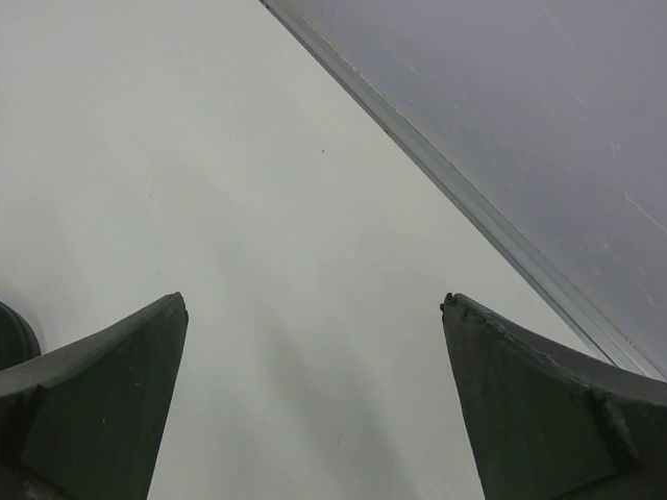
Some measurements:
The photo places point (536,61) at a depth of 0.292 metres.
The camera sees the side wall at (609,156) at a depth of 0.277 metres.
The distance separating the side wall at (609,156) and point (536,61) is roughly 0.076 metres.
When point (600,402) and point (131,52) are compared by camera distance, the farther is point (131,52).
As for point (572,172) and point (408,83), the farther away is point (408,83).
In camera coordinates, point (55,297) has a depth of 0.244 metres.
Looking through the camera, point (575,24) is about 0.264 metres away.
